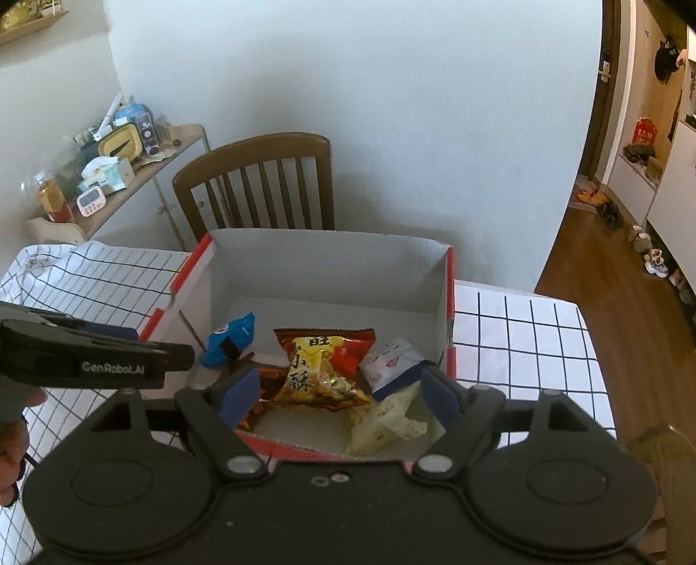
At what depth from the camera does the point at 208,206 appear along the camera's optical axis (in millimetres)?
893

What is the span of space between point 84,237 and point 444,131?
1.023m

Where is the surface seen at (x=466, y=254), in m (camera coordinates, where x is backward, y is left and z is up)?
(-1.190, -0.484, 0.163)

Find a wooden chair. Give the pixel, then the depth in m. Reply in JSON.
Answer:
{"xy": [257, 183], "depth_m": 0.916}

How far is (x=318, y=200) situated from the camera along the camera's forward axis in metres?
0.978

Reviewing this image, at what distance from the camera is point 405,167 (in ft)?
3.218

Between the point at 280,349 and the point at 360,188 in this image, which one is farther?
the point at 360,188

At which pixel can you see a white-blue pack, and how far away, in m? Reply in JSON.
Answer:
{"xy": [390, 361], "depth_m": 0.303}

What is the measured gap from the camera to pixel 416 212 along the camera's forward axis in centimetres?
110.2

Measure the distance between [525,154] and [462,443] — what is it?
1.067m

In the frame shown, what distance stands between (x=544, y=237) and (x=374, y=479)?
1279 millimetres

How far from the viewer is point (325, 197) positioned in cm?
95.3

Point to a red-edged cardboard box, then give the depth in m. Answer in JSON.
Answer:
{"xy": [448, 300], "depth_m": 0.271}

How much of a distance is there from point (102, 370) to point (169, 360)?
1.91 inches

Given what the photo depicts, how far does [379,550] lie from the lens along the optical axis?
3.7cm

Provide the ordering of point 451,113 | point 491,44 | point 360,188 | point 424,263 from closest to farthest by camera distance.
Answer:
point 424,263 → point 491,44 → point 451,113 → point 360,188

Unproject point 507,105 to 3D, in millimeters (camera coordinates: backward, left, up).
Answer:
(-739, -488, 559)

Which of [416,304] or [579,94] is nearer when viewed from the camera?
[416,304]

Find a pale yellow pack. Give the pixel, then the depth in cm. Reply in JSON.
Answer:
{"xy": [383, 420], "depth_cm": 25.7}

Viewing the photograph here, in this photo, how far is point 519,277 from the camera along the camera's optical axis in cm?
122.1

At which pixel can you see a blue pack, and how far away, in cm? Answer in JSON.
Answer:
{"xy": [231, 337], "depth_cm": 32.2}

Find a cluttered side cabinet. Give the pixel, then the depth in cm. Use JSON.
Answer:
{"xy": [108, 169], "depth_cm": 66.7}

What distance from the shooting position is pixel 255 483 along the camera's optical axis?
0.052m
